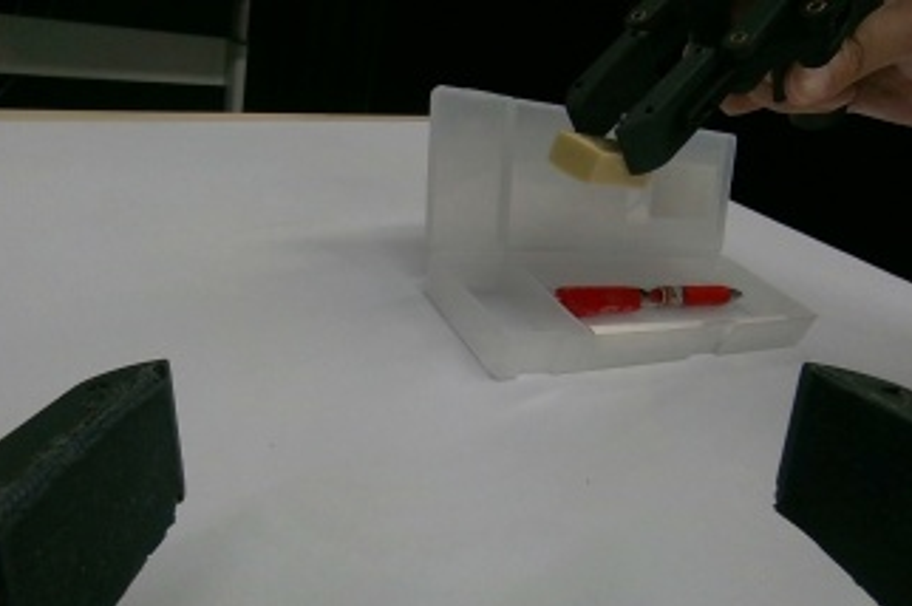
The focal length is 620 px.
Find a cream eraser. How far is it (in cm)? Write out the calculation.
Position in the image: (584, 154)
Edge pixels: (594, 183), (604, 139)
Apparent span = √((604 - 594)² + (183 - 139)²) = 45 px
Actual span ≈ 1.6 cm
Distance from the camera = focal length × actual span / apparent span = 620 × 1.6 / 45 = 22.0 cm
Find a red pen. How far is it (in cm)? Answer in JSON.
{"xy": [590, 301], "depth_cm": 30.5}
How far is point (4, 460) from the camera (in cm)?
5.9
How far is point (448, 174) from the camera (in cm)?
28.6
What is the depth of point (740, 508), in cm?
21.5
